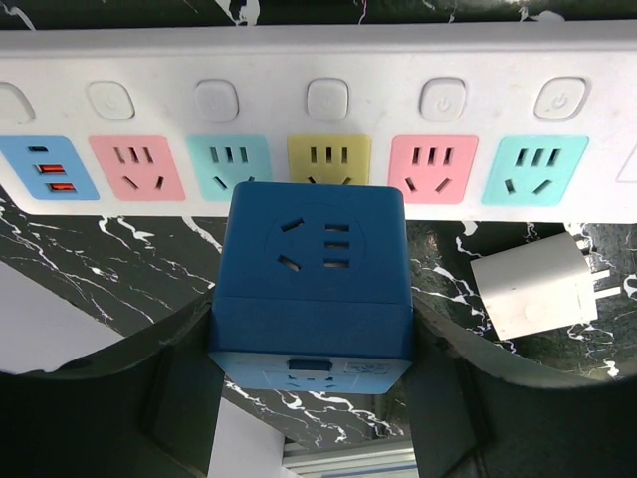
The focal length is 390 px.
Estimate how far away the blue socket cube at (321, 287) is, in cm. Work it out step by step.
Real size ≈ 5.8 cm
Edge pixels: (217, 283), (411, 292)
Size in pixels = √((411 - 217)² + (292 - 283)²) = 194 px
Distance = focal length · real size / size in pixels = 390 · 5.8 / 194 = 11.7 cm
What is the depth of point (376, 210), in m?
0.126
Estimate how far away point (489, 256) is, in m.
0.231
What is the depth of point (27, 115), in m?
0.153
